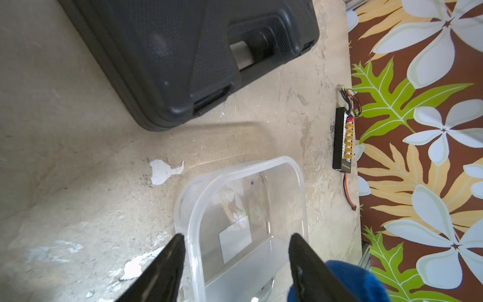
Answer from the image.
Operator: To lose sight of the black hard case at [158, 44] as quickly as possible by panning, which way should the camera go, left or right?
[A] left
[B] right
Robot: B
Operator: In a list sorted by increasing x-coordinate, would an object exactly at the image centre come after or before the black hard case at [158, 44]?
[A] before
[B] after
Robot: B
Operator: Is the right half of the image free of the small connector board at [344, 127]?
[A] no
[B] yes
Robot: A
